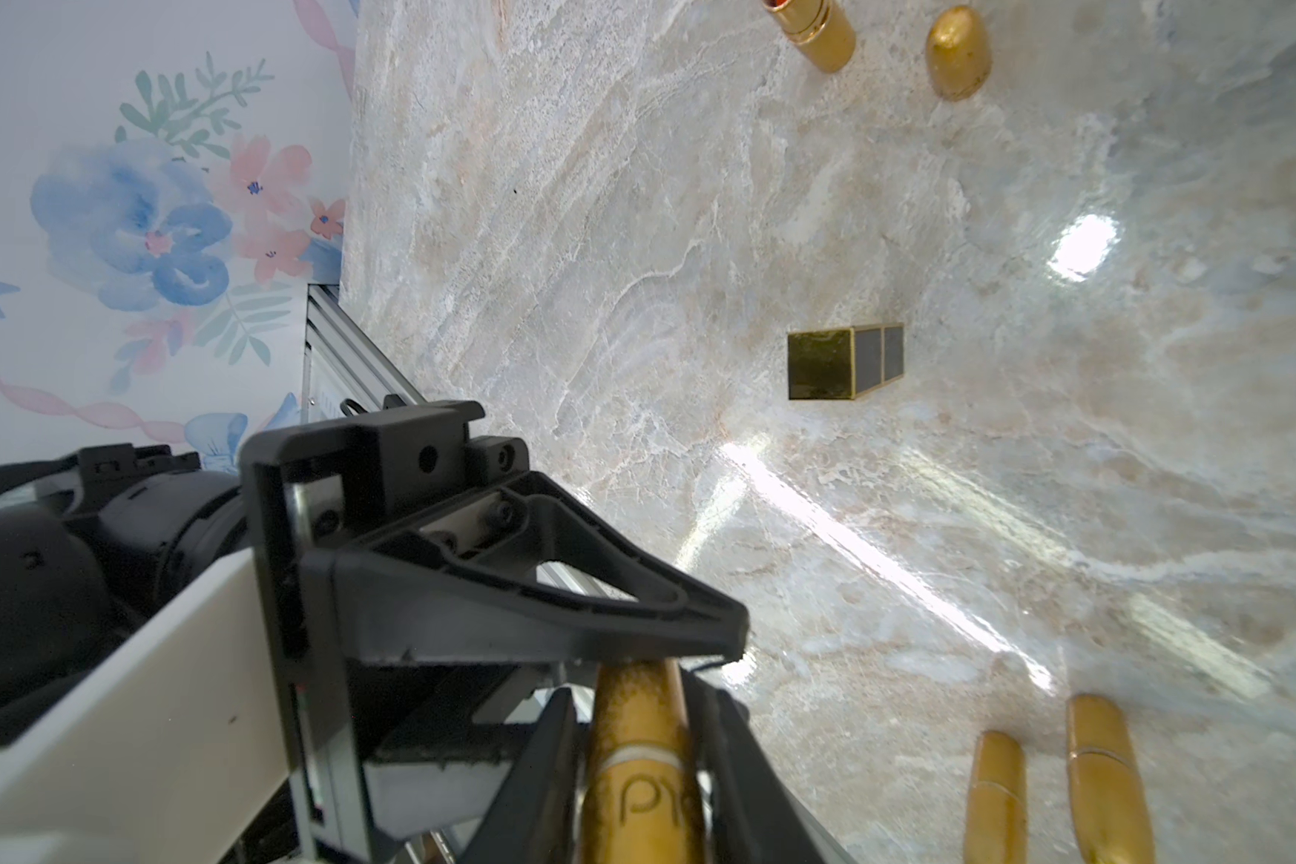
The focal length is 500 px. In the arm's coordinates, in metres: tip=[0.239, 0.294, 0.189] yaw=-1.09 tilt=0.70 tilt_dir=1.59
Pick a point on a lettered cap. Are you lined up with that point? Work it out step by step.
Lettered cap: at (646, 799)
Going straight down, the gripper lands at: (651, 713)
Offset right in the picture ~ 0.012 m
Offset up in the picture ~ 0.002 m
Picture right, in the arm's axes = (cos(yaw), sin(yaw)) = (cos(-1.09), sin(-1.09)) = (0.462, -0.887)
Picture up, in the arm's axes = (-sin(yaw), cos(yaw)) = (0.887, 0.462)
Move = offset right * picture right + offset up * picture up = 0.012 * (0.462, -0.887) + 0.002 * (0.887, 0.462) = (0.007, -0.010) m
Goal = tip + move = (0.239, 0.294) + (0.007, -0.010) = (0.246, 0.284) m
Distance to move = sqrt(0.007**2 + (-0.010)**2) = 0.012 m
Lined up (within 0.02 m)? 0.012 < 0.02, so yes
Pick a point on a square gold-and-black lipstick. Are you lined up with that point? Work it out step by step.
Square gold-and-black lipstick: at (844, 360)
Going straight down, the gripper lands at: (651, 713)
Offset right in the picture ~ 0.003 m
Offset up in the picture ~ 0.059 m
Picture right, in the arm's axes = (cos(yaw), sin(yaw)) = (cos(-1.09), sin(-1.09)) = (0.462, -0.887)
Picture up, in the arm's axes = (-sin(yaw), cos(yaw)) = (0.887, 0.462)
Move = offset right * picture right + offset up * picture up = 0.003 * (0.462, -0.887) + 0.059 * (0.887, 0.462) = (0.054, 0.025) m
Goal = tip + move = (0.239, 0.294) + (0.054, 0.025) = (0.293, 0.319) m
Distance to move = sqrt(0.054**2 + 0.025**2) = 0.060 m
Lined up (within 0.02 m)? 0.060 >= 0.02, so no
